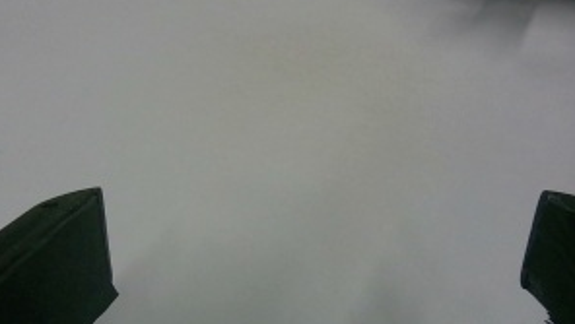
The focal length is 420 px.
What is the depth value of the spot at pixel (199, 218)?
186 mm
What is the depth value of the spot at pixel (350, 55)?
293 mm
What is the depth value of the spot at pixel (414, 10)?
349 mm
What is the depth value of the spot at pixel (193, 319)?
153 mm
What is the depth value of the spot at pixel (298, 150)?
222 mm
What is the depth value of the spot at pixel (506, 138)?
244 mm
Estimate how far from the lens the spot at pixel (100, 55) is.
270 mm
what's the real distance the spot at pixel (350, 55) to the spot at pixel (100, 55)
164 mm
